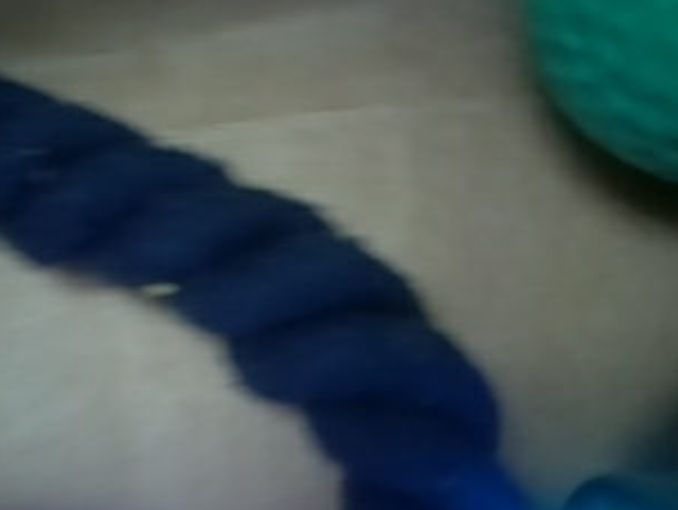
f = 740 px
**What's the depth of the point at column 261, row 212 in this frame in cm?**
7.6 cm.

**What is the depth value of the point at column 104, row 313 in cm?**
8.1 cm.

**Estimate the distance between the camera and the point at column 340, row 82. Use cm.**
8.7 cm.

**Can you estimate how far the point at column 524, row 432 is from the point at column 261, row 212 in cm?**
3.7 cm.

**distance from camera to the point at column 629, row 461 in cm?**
8.1 cm.

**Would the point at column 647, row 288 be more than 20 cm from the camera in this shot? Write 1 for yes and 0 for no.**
0

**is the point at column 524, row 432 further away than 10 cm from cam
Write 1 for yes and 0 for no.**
0

